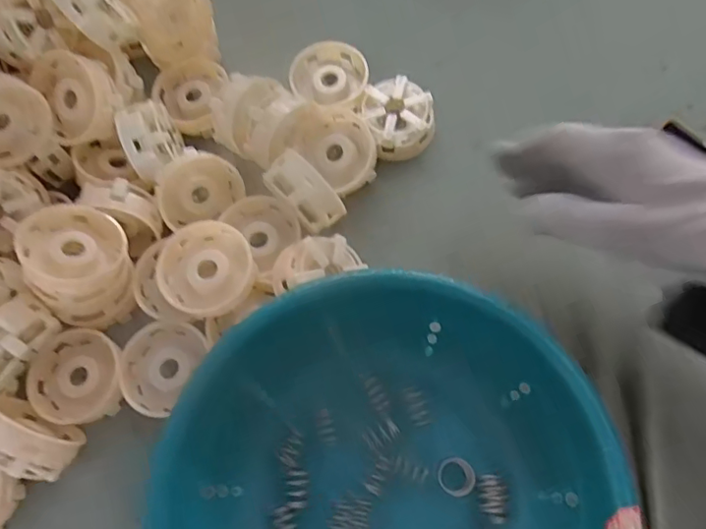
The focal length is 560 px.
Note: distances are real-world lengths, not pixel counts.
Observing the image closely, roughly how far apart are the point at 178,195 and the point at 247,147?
6.7 cm

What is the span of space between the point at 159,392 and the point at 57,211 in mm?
151

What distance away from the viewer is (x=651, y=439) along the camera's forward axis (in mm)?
395

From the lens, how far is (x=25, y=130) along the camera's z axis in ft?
1.40

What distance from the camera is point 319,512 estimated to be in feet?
1.25

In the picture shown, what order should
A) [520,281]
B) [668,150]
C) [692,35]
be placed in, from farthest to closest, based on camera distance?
1. [692,35]
2. [520,281]
3. [668,150]

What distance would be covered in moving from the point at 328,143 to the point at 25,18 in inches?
9.50

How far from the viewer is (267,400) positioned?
15.62 inches

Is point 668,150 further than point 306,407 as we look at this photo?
No

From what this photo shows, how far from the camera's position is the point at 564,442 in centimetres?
34.1

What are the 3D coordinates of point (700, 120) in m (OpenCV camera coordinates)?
(0.301, -0.125, 0.484)

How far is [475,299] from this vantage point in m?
0.36

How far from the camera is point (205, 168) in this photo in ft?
1.47

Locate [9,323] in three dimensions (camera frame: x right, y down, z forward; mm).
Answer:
(-226, 38, 368)

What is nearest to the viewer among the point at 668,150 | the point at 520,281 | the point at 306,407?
the point at 668,150

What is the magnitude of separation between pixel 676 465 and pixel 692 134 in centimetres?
27.2

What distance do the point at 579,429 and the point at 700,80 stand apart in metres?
0.36

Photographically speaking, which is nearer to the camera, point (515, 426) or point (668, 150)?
point (668, 150)

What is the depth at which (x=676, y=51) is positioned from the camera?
508 mm

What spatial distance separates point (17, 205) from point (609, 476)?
44.5cm

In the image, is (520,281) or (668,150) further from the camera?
(520,281)

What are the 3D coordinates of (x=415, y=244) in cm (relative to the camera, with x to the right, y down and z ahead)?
(5.2, -1.7, 46.8)

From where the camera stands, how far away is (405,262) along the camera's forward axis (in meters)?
0.47
